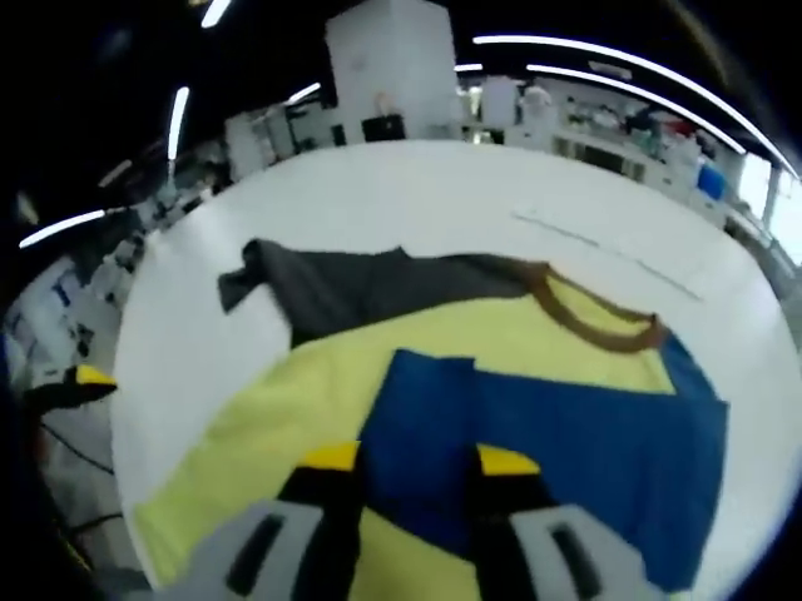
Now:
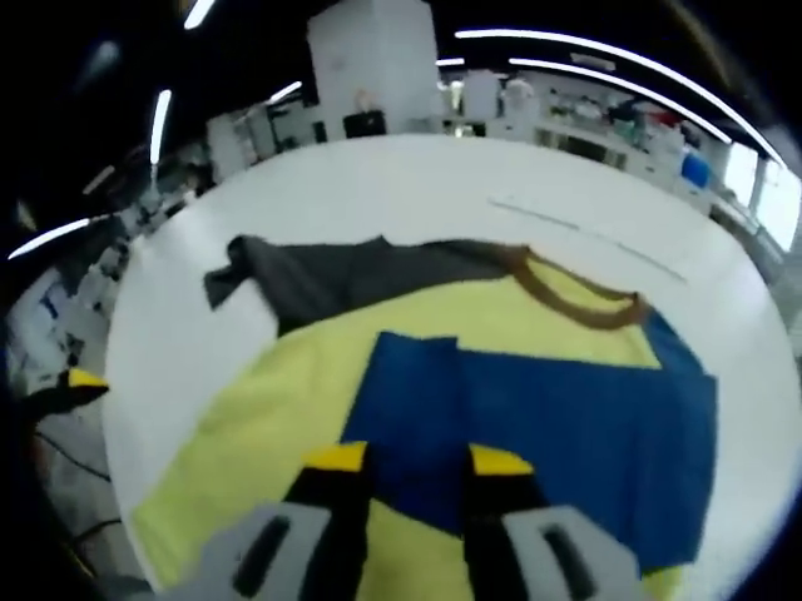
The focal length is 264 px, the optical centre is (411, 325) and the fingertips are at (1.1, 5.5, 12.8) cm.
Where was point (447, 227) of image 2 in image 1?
[468, 239]
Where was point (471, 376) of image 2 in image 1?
[487, 397]
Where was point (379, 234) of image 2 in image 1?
[398, 245]
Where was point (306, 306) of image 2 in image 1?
[321, 316]
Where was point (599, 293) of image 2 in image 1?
[617, 315]
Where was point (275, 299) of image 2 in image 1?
[289, 308]
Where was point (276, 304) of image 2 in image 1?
[290, 313]
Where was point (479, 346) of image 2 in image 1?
[496, 367]
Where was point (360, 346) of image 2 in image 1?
[375, 362]
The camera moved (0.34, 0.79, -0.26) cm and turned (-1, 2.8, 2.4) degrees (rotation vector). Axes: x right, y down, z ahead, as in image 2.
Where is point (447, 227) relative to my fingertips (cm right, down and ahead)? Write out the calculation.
In image 1: (468, 239)
Lens distortion: small
Corrected for the turn = (468, 239) rotated by (1, -2.8, -2.4) degrees = (451, 233)
Parallax in y = 233 - 227 = 6 px, too small to triangulate
Estimated depth ≈ 27.7 cm
Right of the camera ≈ 4.0 cm
Down from the camera ≈ -10.9 cm
From the fingertips = (right, down, depth) - fingertips = (4.0, -10.9, 27.7) - (1.1, 5.5, 12.8) = (2.9, -16.4, 14.9) cm
Would closing now pinch that exact spot? no
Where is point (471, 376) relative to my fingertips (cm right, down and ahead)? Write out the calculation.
In image 1: (487, 397)
Lens distortion: too large to triangulate
Estimated depth ≈ 14.8 cm
Right of the camera = (x - centre x) × depth / focal length = (471 - 411) × 14.8 / 264 = 3.4 cm
Down from the camera = (y - centre y) × depth / focal length = (376 - 325) × 14.8 / 264 = 2.9 cm
From the fingertips = (right, down, depth) - fingertips = (3.4, 2.9, 14.8) - (1.1, 5.5, 12.8) = (2.3, -2.6, 2.0) cm
Would closing now pinch that exact spot? no
